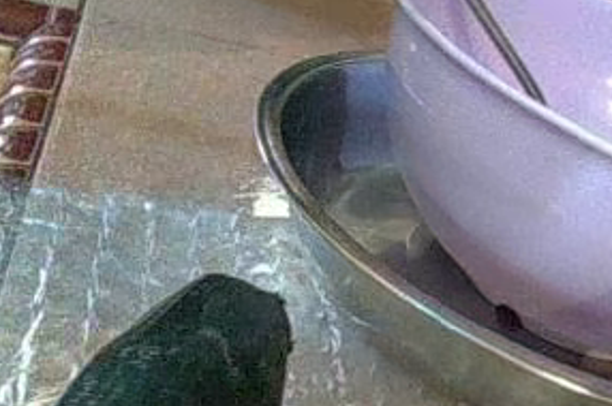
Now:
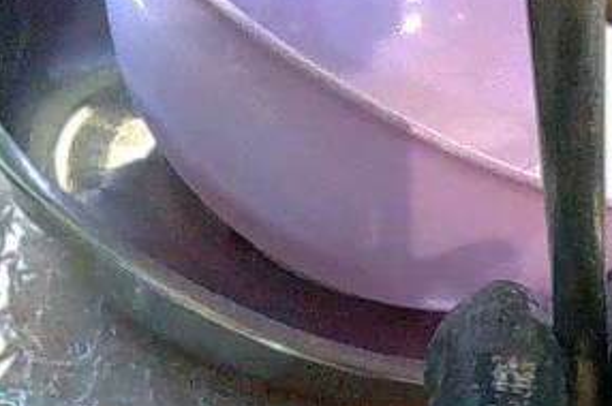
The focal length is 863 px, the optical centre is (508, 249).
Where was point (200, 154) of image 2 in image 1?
[513, 246]
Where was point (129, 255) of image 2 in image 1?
[488, 340]
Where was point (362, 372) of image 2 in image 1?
out of view
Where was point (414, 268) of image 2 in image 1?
out of view
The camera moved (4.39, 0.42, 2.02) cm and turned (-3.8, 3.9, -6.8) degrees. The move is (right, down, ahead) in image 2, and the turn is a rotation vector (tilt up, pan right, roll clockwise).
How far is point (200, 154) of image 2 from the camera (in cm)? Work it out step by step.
Same point in image 1: (513, 246)
Lens distortion: small
With the camera's turn undone = (513, 246) rotated by (3.8, -3.9, 6.8) degrees = (458, 186)
Disparity in x = 458 - 200 = 258 px
Pixels from centre = 458 - 508 = -50 px
Depth = (focal length * move right - pixels from centre * move ahead) / disparity = (863 * 4.39 - (-50) * 2.02) / 258 = (3788.57 - (-101)) / 258 = 3889.57 / 258 = 15.1 cm
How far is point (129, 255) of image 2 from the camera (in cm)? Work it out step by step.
Same point in image 1: (488, 340)
Lens distortion: small
With the camera's turn undone = (488, 340) rotated by (3.8, -3.9, 6.8) degrees = (422, 276)
Disparity in x = 422 - 129 = 293 px
Pixels from centre = 422 - 508 = -86 px
Depth = (focal length * move right - pixels from centre * move ahead) / disparity = (863 * 4.39 - (-86) * 2.02) / 293 = (3788.57 - (-173.72)) / 293 = 3962.29 / 293 = 13.5 cm
